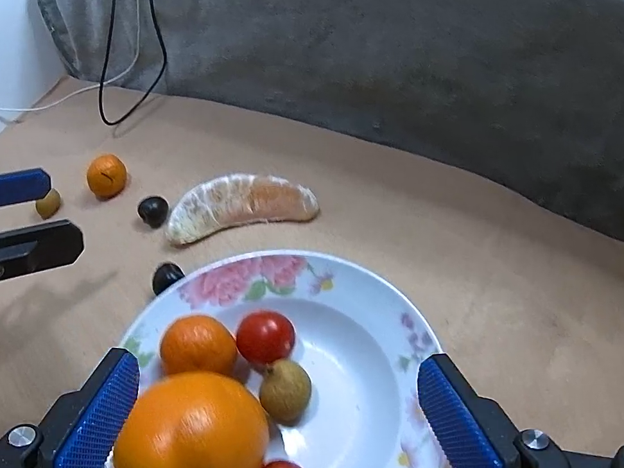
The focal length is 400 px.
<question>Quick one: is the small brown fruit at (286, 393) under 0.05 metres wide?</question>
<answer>yep</answer>
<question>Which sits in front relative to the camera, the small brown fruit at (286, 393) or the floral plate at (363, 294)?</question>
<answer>the small brown fruit</answer>
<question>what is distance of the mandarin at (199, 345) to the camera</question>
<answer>0.191 metres</answer>
